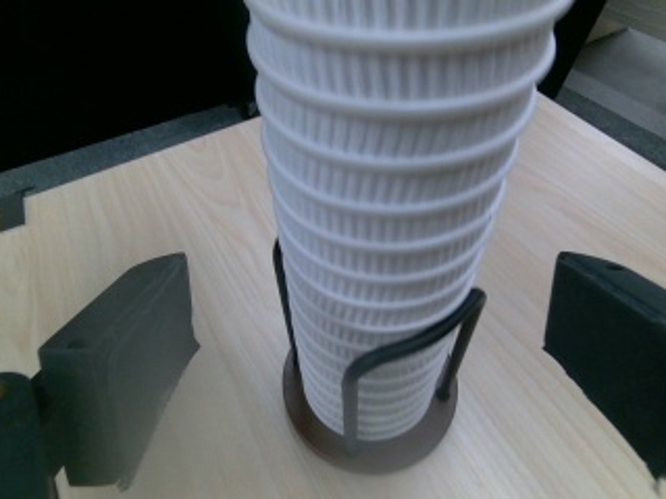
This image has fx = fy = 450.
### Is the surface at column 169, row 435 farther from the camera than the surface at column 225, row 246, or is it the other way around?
The surface at column 225, row 246

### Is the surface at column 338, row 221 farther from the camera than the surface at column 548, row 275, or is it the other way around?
The surface at column 548, row 275

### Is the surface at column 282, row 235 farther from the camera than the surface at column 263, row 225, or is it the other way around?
The surface at column 263, row 225

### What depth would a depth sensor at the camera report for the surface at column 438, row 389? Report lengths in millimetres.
267 mm

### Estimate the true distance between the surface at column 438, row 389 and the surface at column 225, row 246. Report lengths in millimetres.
200 mm

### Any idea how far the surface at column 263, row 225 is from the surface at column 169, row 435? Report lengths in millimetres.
177 mm

